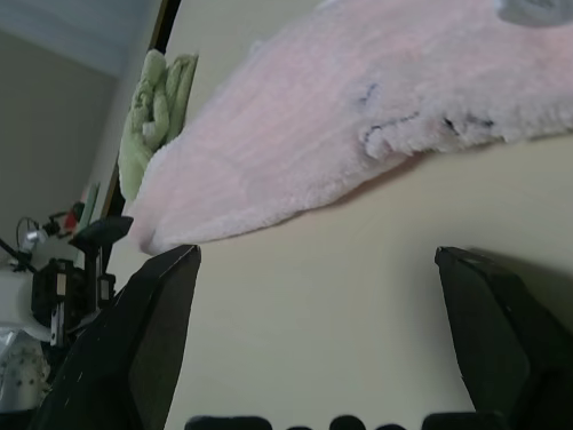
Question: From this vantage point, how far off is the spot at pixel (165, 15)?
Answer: Approx. 1353 mm

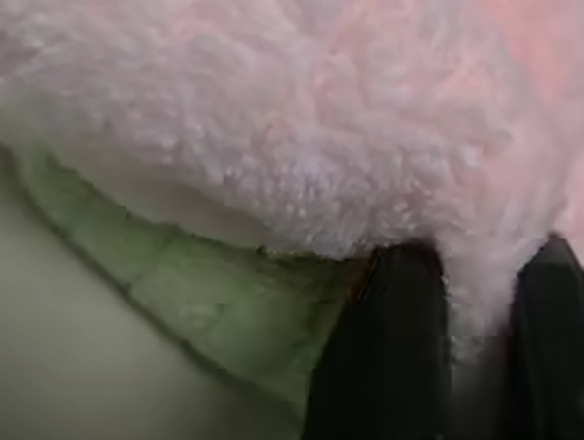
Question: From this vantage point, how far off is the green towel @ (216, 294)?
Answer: Approx. 126 mm

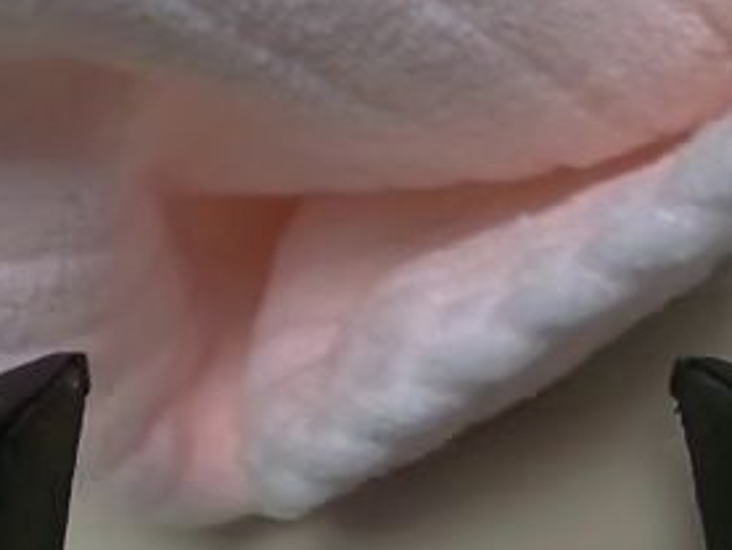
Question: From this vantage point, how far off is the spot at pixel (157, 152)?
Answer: Approx. 127 mm

